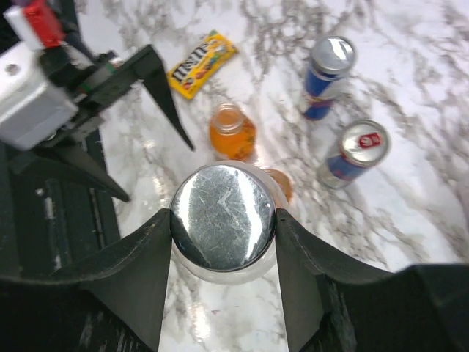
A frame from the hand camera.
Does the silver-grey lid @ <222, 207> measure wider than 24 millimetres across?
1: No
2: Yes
2
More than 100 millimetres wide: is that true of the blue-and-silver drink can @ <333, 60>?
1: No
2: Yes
1
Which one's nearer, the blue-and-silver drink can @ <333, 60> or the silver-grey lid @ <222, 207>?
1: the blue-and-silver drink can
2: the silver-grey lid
2
